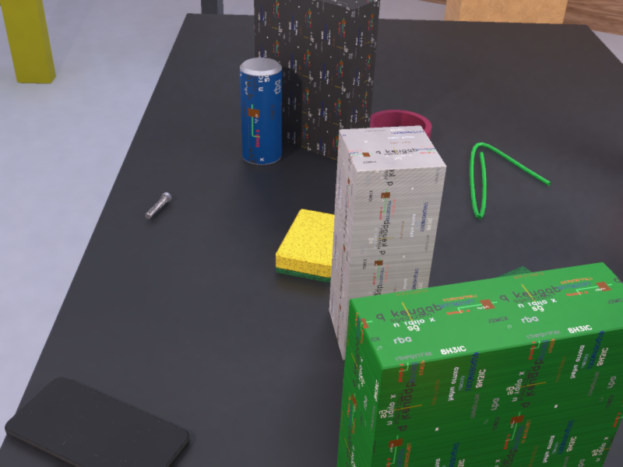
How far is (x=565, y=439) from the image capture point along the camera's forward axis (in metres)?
0.463

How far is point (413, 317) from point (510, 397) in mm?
75

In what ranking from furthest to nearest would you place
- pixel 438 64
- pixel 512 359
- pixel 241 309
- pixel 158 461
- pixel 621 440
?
pixel 438 64
pixel 241 309
pixel 621 440
pixel 158 461
pixel 512 359

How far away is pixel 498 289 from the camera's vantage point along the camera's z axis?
43.9 cm

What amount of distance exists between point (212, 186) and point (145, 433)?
403mm

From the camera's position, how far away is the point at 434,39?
1398 millimetres

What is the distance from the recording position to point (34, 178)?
2398 millimetres

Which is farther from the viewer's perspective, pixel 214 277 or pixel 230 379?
pixel 214 277

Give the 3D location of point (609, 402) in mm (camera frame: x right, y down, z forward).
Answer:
(185, 104, 452)

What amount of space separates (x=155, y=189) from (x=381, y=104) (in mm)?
410

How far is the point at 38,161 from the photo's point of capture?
98.06 inches

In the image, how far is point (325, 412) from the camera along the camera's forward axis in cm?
62.9

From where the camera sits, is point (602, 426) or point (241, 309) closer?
point (602, 426)

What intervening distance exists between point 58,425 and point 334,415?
22.9 cm

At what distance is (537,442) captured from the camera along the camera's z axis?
1.499ft

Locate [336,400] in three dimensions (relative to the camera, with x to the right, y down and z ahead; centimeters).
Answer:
(2.2, 14.7, 64.0)

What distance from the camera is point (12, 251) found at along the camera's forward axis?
2067mm

